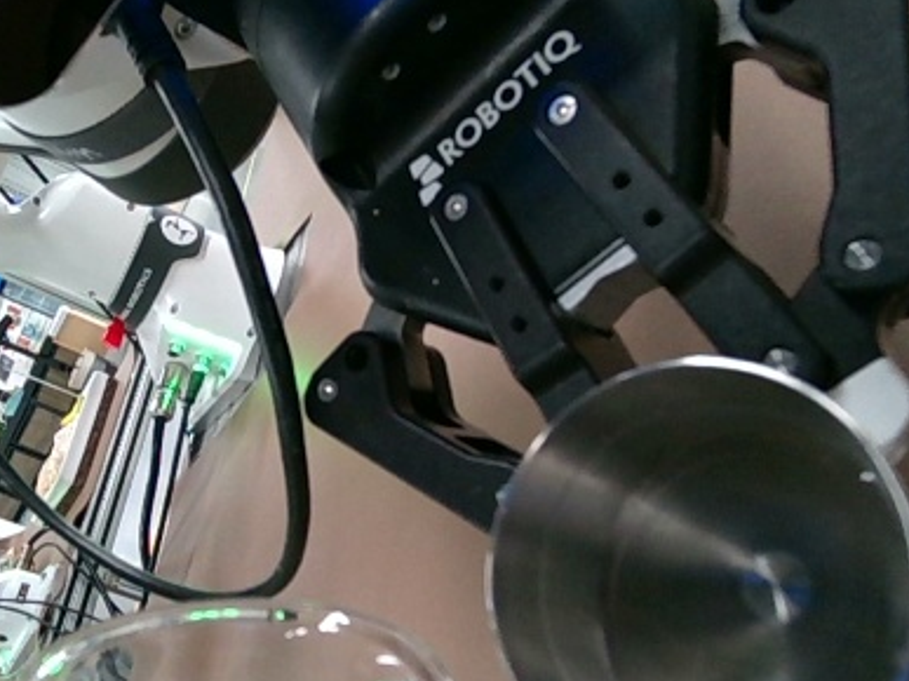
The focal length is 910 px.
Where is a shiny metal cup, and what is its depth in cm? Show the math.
Position in the image: (710, 557)
Edges: (518, 680), (900, 489)
Span in pixels = sqrt((900 - 518)**2 + (680 - 489)**2) = 427 px
Real span ~ 6.1 cm
Distance = focal length * real span / span in pixels = 910 * 6.1 / 427 = 13.0 cm
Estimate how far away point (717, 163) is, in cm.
18.1
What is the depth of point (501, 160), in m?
0.194
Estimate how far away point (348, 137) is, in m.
0.198
